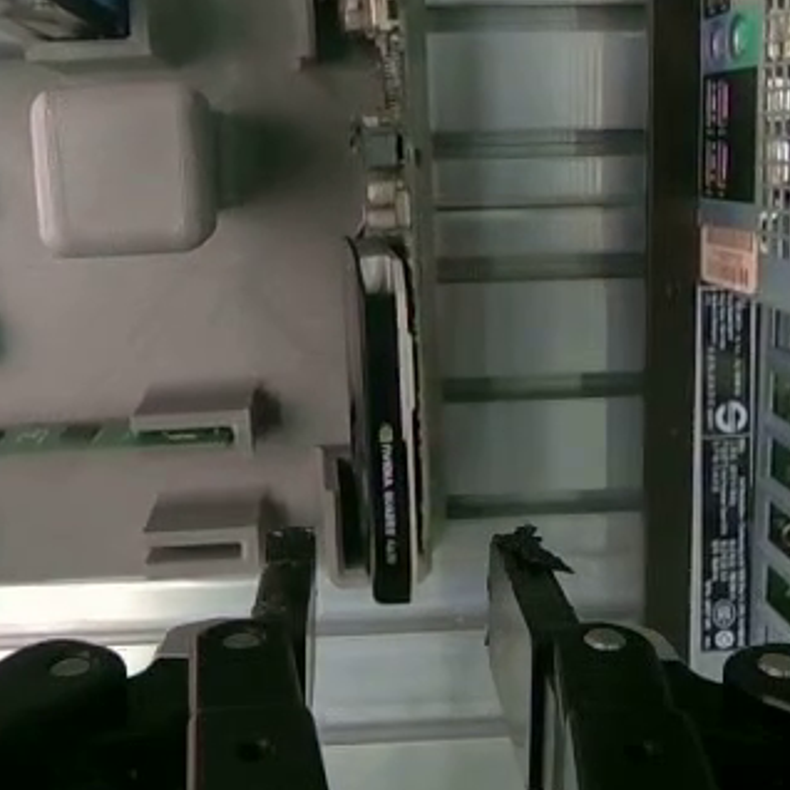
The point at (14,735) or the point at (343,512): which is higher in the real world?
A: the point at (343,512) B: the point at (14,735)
B
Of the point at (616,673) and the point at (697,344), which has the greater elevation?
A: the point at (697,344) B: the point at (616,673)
B
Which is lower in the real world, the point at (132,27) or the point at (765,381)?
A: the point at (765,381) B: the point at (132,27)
A
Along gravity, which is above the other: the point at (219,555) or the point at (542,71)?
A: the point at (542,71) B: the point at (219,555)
B
